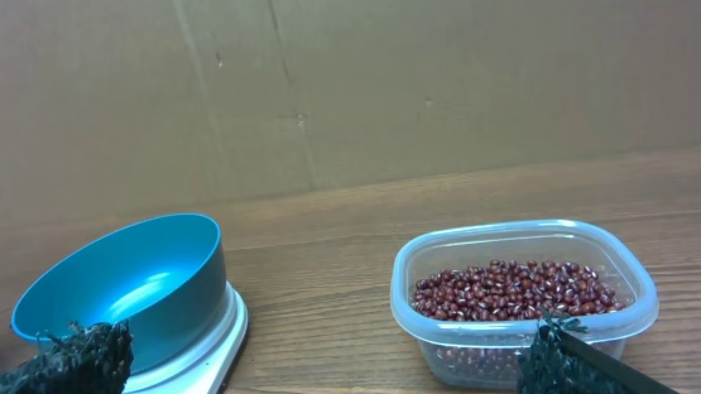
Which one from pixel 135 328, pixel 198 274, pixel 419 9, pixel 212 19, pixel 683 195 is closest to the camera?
pixel 135 328

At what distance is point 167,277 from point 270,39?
0.351m

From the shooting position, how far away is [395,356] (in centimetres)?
32.9

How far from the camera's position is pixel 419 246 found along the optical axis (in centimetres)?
33.6

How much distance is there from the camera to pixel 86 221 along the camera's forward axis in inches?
29.11

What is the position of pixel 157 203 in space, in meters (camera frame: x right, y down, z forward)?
(-0.346, 0.013, 0.718)

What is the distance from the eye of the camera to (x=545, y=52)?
20.94 inches

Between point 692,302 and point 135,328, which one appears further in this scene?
point 692,302

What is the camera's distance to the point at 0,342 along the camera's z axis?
0.444 meters

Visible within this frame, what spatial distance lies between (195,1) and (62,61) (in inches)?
10.05

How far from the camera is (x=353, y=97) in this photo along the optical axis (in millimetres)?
591

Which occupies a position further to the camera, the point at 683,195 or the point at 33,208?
the point at 33,208

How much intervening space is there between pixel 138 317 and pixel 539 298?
27.7 cm

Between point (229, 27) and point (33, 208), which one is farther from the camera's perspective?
point (33, 208)

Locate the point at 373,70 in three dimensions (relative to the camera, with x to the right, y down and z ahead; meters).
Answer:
(0.031, -0.176, 0.570)

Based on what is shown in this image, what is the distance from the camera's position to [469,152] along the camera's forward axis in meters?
0.602

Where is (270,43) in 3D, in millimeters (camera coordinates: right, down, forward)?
(-113, -217, 573)

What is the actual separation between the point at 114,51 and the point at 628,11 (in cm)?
70.3

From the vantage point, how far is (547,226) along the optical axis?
1.074 ft

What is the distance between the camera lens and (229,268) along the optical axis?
0.498m

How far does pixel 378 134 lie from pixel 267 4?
0.237 m

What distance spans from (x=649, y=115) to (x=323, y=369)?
52.8 centimetres

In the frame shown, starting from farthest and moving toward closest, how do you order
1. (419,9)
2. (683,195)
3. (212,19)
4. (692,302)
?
1. (212,19)
2. (419,9)
3. (683,195)
4. (692,302)
